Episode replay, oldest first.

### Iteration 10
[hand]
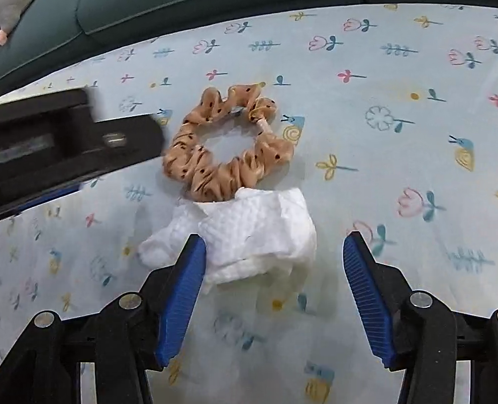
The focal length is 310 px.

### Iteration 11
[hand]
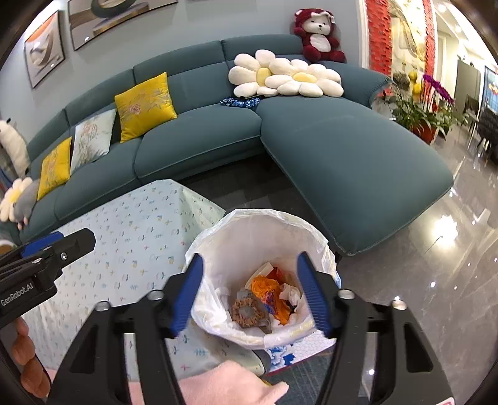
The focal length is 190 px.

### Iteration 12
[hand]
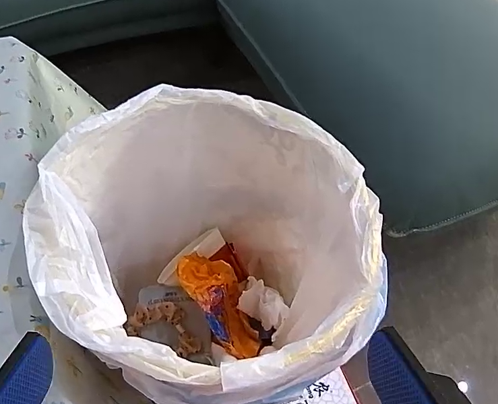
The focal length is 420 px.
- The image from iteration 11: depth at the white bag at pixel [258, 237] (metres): 0.422
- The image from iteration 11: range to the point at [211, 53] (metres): 1.092
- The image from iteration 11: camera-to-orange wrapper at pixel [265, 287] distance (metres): 0.414
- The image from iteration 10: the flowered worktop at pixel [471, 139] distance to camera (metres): 0.131
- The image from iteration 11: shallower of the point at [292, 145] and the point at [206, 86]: point at [292, 145]
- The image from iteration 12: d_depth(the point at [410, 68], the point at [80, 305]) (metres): 0.330
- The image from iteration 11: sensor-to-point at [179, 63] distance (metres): 1.056
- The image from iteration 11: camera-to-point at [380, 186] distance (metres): 0.474
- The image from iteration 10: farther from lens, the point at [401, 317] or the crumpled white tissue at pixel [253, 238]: crumpled white tissue at pixel [253, 238]
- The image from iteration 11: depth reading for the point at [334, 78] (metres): 1.006
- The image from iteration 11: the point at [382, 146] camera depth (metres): 0.580
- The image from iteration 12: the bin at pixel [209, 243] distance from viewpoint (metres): 0.462
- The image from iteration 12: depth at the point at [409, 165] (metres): 0.494
